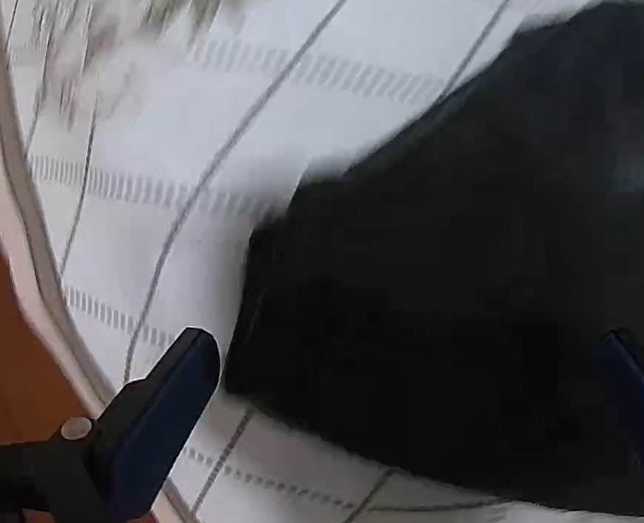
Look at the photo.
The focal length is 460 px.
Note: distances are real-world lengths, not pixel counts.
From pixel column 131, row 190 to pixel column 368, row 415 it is 12.7cm.
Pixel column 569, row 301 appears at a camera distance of 15.6cm.
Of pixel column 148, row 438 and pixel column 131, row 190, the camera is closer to pixel column 148, row 438.
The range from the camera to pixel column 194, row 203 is 17.1cm.
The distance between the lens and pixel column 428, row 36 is 16.3cm.
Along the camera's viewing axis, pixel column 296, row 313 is 17.3cm out.
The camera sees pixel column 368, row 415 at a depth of 17.1cm.
